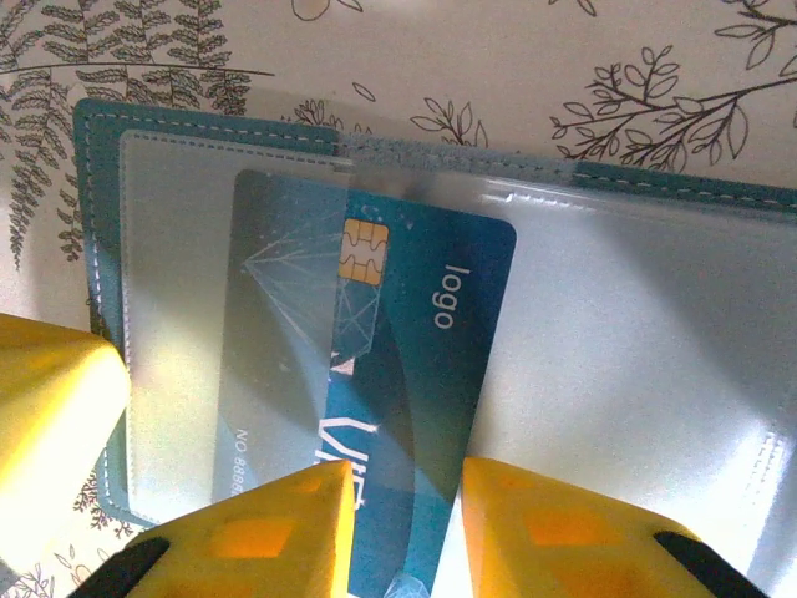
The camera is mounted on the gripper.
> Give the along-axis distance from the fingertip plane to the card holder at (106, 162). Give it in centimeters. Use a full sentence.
Projected onto the approach axis, the distance from the fingertips to the card holder comes to 4.7 centimeters.
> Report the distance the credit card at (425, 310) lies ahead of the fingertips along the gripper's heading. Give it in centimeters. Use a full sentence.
Looking down the gripper's axis, the fingertips are behind the credit card by 1.2 centimeters.
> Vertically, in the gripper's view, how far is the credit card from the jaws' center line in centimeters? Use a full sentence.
In the gripper's frame, the credit card sits relative to its pointing line, up or down, at 3.1 centimeters up.
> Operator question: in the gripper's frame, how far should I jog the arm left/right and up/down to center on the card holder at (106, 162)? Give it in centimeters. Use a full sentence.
It's 7.0 centimeters left and 5.3 centimeters up in the gripper's frame.
